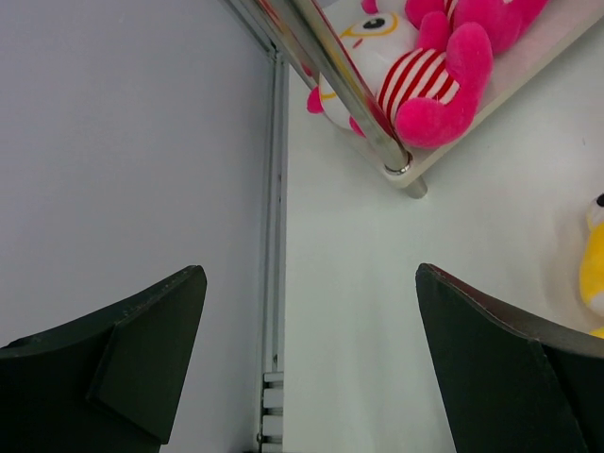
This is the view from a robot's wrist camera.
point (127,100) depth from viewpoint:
17 in
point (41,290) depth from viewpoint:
12 in
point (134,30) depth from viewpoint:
18 in
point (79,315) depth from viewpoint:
13 in
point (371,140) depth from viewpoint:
13 in
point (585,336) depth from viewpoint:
3 in
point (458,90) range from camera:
12 in
